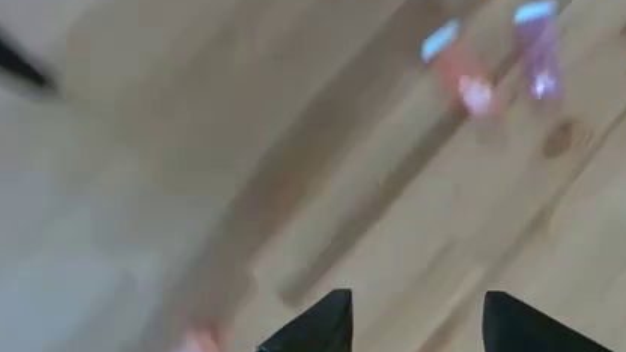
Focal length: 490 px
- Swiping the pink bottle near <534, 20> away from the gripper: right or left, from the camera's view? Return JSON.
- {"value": "right"}
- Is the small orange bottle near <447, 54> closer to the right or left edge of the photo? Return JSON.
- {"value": "right"}
